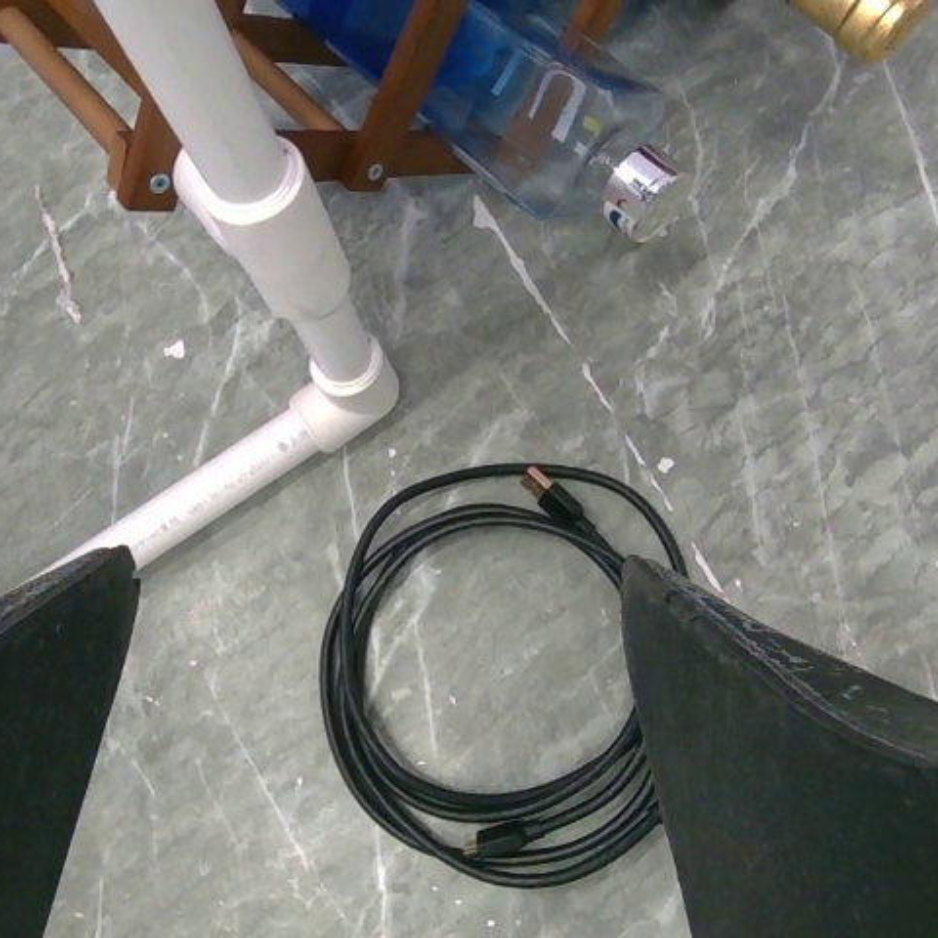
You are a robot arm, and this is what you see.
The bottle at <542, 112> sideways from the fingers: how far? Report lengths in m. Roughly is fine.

0.06 meters right

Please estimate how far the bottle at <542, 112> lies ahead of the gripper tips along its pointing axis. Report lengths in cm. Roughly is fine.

~25 centimeters

